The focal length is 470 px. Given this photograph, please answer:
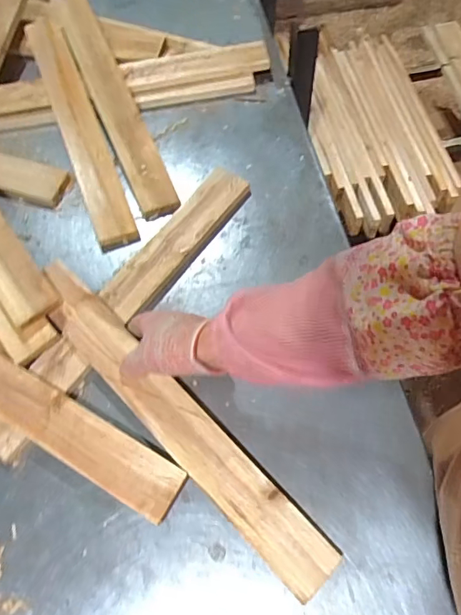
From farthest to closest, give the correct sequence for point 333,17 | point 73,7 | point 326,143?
point 333,17 > point 326,143 > point 73,7

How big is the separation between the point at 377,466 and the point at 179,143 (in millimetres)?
551

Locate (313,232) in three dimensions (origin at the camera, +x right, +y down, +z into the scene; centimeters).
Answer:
(11.7, -10.4, 65.9)

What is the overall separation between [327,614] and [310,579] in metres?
0.040

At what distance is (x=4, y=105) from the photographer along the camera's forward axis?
775 millimetres

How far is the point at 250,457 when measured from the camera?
51.4 cm

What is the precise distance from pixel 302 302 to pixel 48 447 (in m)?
0.331

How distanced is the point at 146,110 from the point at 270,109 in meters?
0.205

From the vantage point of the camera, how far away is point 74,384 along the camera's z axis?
1.861 ft

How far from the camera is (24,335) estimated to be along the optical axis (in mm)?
574

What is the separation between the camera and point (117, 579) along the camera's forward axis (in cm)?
48.4

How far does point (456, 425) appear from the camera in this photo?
503 mm

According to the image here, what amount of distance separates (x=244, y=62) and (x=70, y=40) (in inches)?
11.57

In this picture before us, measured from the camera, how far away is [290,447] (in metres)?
0.538

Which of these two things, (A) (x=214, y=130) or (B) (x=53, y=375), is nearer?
(B) (x=53, y=375)

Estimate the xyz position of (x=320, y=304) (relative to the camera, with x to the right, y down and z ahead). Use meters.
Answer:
(0.071, -0.002, 0.372)

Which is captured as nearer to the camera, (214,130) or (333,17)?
(214,130)

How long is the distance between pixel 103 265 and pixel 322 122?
595 millimetres

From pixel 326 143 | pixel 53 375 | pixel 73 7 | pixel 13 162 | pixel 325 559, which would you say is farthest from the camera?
pixel 326 143

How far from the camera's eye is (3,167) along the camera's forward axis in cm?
72.1

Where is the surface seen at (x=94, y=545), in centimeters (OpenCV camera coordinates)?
(-14.4, 25.2, 49.7)

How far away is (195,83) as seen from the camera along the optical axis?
78.7 centimetres

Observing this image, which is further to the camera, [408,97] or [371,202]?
[408,97]
